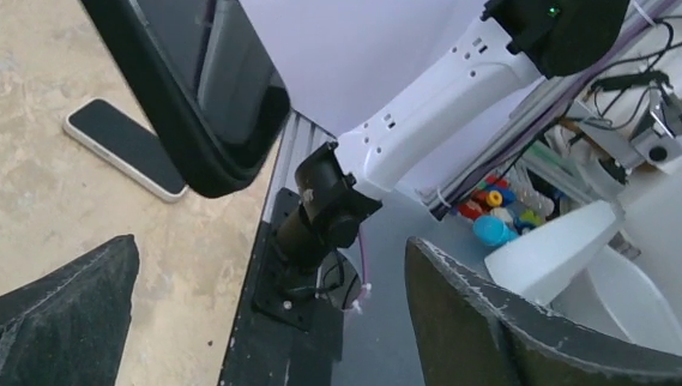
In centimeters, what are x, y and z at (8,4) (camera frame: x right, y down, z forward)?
(-41.8, -23.7, 59.8)

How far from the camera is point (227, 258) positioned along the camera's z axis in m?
0.556

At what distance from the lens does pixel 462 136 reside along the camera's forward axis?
0.839 m

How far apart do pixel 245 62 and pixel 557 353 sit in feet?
0.400

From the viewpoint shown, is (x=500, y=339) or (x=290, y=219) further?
(x=290, y=219)

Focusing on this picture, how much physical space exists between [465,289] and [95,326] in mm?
81

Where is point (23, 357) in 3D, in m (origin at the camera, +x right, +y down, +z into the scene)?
(-0.053, 0.027, 0.082)

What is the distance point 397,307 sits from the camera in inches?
26.52

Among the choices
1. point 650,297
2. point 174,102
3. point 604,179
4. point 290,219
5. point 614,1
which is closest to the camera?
point 174,102

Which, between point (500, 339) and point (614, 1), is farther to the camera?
point (614, 1)

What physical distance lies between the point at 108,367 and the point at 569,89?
763 millimetres

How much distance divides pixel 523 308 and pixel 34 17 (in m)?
0.710

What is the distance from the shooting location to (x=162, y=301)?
47.4cm

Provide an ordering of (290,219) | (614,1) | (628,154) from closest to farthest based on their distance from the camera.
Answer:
1. (614,1)
2. (290,219)
3. (628,154)

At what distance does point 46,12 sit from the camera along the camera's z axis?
2.073 feet

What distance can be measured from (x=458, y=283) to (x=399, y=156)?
15.52 inches

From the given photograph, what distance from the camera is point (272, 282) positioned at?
0.562m

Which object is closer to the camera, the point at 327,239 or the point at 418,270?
the point at 418,270

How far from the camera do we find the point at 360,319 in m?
0.615

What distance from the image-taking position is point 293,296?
56.1 cm

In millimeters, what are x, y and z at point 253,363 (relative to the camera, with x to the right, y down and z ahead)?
(-84, 160, 489)

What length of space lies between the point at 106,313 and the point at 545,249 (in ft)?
2.606

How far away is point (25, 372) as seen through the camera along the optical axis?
0.273 ft
